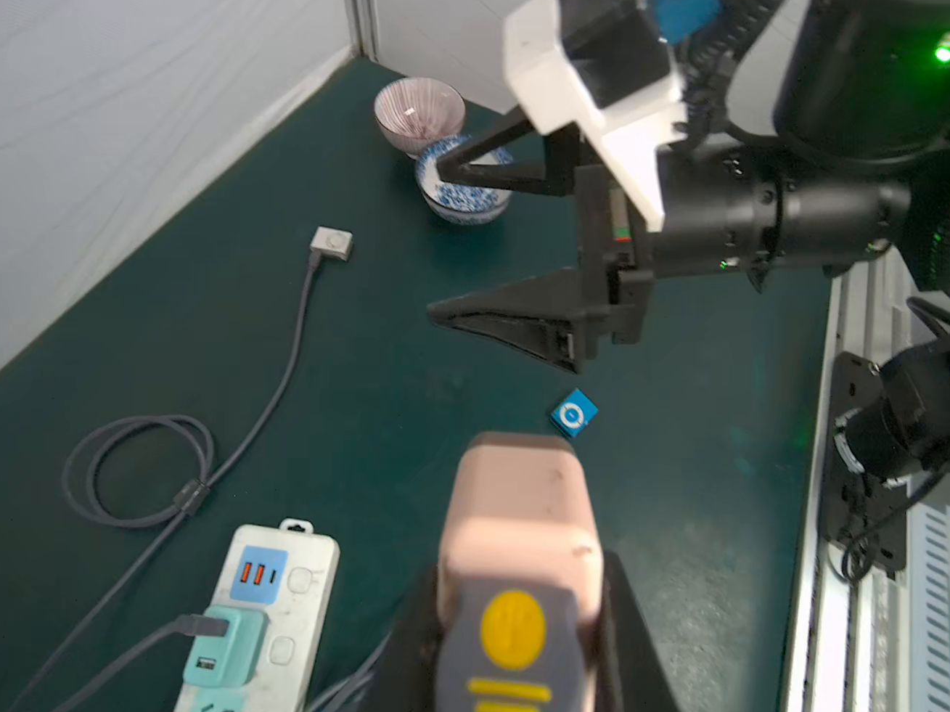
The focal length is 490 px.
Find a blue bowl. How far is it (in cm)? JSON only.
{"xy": [464, 204], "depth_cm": 58.1}
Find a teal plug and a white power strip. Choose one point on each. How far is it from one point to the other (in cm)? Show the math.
Teal plug: pixel (222, 657), depth ≈ 30.0 cm
White power strip: pixel (280, 564), depth ≈ 36.8 cm
Gap across the image ≈ 2.3 cm
Depth gap = 36.8 − 30.0 = 6.8 cm
Distance = √(gap across the image² + depth gap²) = √(2.3² + 6.8²) = 7.2 cm
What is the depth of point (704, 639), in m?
0.389
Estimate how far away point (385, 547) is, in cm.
40.7
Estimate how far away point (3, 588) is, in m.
0.375
